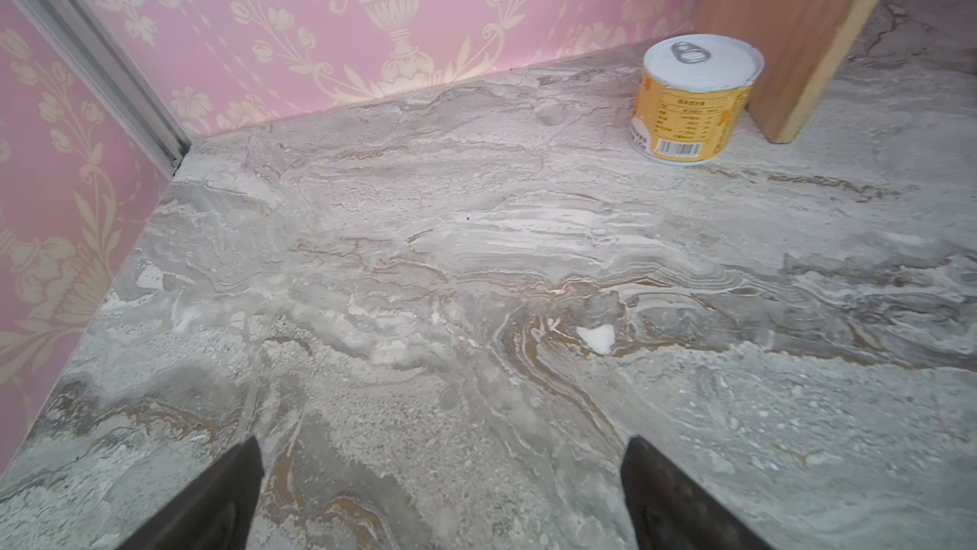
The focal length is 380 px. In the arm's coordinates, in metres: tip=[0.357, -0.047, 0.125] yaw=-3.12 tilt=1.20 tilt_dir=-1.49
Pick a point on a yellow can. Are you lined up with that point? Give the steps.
Yellow can: pixel (695, 103)
Going straight down, the gripper lands at: (473, 530)
Offset right in the image ≈ 0.175 m
Offset up in the image ≈ 0.214 m
Image right, in the arm's axes = (cos(yaw), sin(yaw)) = (cos(-3.12), sin(-3.12)) = (-1.000, -0.022)
Image up, in the arm's axes = (-sin(yaw), cos(yaw)) = (0.022, -1.000)
Move = offset right × image right + offset up × image up = 0.175 × (-1.000, -0.022) + 0.214 × (0.022, -1.000) = (-0.170, -0.218) m
New position = tip + move = (0.357, -0.047) + (-0.170, -0.218) = (0.187, -0.265) m
Distance to move = √((-0.170)² + (-0.218)²) = 0.276 m
Lined up (within 0.02 m)? 0.276 ≥ 0.02, so no
